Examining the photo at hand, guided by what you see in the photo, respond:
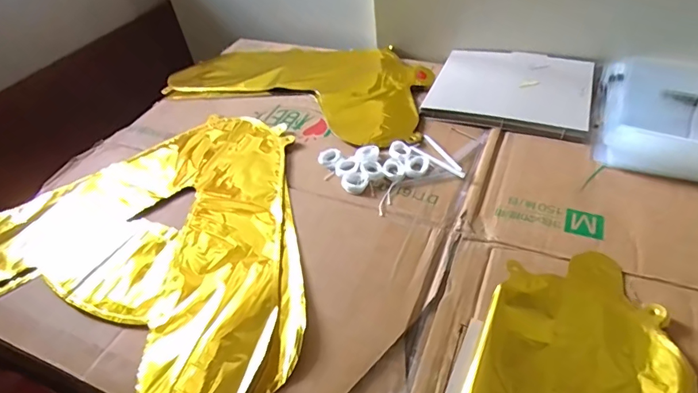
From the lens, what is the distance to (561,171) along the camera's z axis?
1.594 feet

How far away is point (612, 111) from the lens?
0.523 meters

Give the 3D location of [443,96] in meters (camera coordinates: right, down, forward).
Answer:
(0.124, -0.131, 0.593)

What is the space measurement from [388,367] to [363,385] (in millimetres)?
24

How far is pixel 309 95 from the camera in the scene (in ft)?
2.132

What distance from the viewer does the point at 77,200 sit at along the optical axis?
518 mm

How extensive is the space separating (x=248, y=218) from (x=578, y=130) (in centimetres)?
38.5

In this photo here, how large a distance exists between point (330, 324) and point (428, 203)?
0.547ft

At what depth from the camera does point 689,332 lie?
336 mm

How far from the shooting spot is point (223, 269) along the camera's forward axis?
42.7cm

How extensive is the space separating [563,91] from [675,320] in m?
0.322

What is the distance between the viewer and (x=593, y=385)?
31.2 cm

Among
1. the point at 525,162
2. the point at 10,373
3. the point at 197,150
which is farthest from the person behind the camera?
the point at 10,373

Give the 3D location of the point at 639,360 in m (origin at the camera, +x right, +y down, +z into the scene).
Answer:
(0.209, 0.118, 0.320)

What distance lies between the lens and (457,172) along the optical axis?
0.493 meters

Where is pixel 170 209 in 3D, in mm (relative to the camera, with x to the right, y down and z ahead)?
(-194, 14, 496)

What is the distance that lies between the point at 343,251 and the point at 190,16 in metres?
0.904

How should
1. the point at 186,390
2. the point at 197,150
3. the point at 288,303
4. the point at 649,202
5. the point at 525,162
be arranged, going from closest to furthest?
the point at 186,390 → the point at 288,303 → the point at 649,202 → the point at 525,162 → the point at 197,150

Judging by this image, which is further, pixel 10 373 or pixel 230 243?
pixel 10 373

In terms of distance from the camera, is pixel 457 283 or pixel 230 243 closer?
pixel 457 283

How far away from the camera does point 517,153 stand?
1.686 ft

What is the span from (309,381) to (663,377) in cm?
25.1

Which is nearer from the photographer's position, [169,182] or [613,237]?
[613,237]
